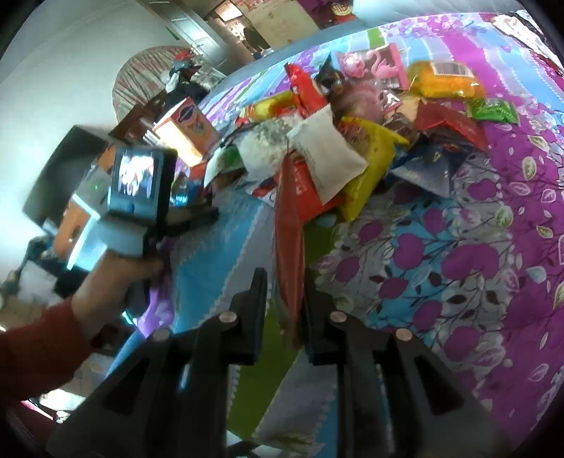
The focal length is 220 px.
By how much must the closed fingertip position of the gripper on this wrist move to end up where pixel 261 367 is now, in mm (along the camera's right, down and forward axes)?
(-13, 70, 6)

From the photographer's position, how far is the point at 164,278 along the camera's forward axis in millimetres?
275

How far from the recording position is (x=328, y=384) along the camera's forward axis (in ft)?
0.34

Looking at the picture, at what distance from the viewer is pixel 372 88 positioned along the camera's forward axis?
177mm

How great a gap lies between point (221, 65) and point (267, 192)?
2616mm

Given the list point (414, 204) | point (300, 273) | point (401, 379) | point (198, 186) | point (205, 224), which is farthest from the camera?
point (198, 186)

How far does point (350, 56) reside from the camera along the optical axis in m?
0.17

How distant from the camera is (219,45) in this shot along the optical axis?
1.98m

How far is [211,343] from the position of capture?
0.211 feet

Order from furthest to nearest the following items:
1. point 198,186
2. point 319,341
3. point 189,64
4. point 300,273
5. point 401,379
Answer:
point 189,64 → point 198,186 → point 300,273 → point 319,341 → point 401,379

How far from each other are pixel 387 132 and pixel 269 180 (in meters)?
0.13

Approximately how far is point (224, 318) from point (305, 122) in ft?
0.55

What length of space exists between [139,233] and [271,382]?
185mm

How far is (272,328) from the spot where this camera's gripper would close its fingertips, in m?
0.05

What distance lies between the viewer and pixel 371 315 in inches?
4.46

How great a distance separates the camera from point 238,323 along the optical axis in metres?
0.08

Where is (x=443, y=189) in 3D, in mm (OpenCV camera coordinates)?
(112, -24, 115)

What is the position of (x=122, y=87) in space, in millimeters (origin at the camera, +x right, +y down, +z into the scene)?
(-1511, -1327, 1377)

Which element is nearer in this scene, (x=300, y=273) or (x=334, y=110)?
(x=300, y=273)

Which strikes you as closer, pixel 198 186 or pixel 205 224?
pixel 205 224

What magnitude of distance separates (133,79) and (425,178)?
248.4 cm

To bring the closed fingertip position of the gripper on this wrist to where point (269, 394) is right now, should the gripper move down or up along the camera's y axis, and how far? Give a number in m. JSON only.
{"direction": "down", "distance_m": 0.084}

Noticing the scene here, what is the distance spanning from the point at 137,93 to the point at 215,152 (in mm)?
2089

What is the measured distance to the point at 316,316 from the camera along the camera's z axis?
8.2cm

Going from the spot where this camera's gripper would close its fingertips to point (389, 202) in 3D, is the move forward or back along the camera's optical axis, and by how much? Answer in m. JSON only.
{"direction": "forward", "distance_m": 0.023}

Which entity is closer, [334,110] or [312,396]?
[312,396]

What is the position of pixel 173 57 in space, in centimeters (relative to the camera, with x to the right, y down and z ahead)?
(-122.2, -194.3, 174.7)
